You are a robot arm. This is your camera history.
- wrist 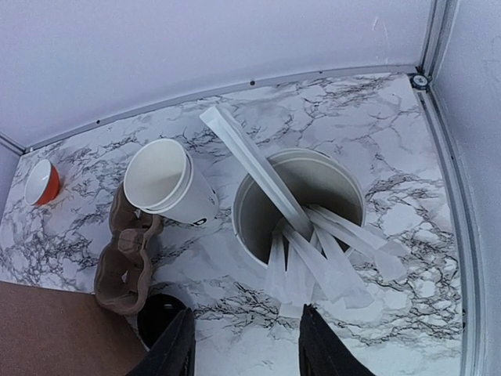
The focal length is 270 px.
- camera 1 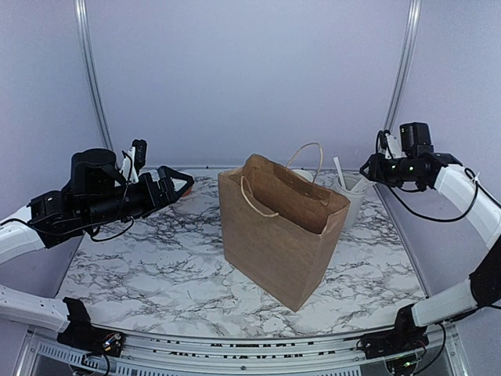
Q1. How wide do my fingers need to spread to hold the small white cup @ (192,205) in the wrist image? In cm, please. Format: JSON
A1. {"result_cm": 8.2}

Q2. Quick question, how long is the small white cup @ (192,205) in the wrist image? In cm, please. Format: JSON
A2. {"result_cm": 11.6}

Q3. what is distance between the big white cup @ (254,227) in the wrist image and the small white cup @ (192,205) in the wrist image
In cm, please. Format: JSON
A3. {"result_cm": 10.8}

